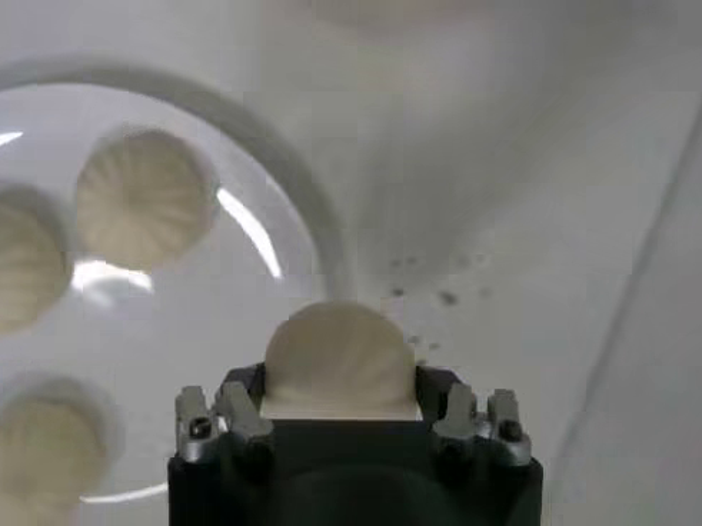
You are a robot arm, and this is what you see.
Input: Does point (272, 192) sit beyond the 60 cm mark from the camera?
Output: No.
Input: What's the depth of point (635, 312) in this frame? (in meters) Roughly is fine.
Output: 0.40 m.
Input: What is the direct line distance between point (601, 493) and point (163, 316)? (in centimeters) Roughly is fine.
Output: 37 cm.
